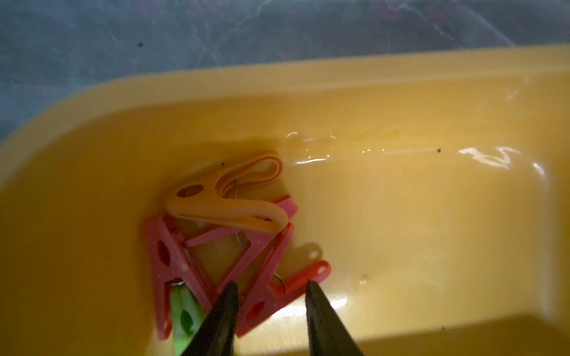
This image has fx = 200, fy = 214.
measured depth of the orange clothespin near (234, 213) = 3.3 inches
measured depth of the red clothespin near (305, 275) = 4.1 inches
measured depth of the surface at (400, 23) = 4.4 inches
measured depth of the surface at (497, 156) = 4.4 inches
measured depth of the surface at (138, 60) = 4.0 inches
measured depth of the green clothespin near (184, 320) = 3.7 inches
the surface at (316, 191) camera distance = 4.2 inches
